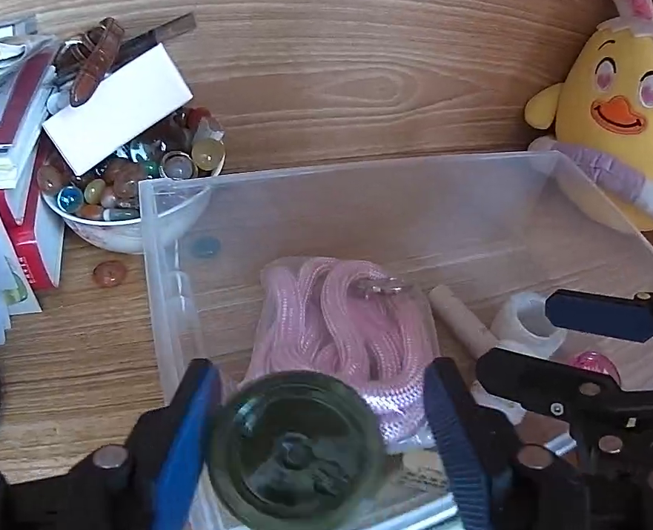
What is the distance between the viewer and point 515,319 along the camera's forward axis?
0.733ft

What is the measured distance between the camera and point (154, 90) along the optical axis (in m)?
0.197

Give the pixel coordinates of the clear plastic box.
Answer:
[324, 170]

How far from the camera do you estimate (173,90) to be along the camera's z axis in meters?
0.201

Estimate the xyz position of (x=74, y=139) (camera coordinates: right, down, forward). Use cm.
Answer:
(-12.2, -6.0, 19.1)

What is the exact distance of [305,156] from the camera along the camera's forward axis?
1.113 ft

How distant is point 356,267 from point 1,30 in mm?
218

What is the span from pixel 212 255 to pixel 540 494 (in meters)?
0.200

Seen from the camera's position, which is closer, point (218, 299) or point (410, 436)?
point (410, 436)

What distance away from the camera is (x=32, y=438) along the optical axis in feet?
0.562

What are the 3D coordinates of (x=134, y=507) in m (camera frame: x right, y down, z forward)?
(-0.034, 0.043, 0.067)

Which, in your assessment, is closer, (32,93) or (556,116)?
(32,93)

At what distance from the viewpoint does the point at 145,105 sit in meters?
0.198

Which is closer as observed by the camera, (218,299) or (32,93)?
(32,93)

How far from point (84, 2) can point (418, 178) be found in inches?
8.62

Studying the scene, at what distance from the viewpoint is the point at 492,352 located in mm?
156

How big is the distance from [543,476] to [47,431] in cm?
20.5

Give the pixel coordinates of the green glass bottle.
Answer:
(297, 454)

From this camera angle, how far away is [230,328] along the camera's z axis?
23.2cm
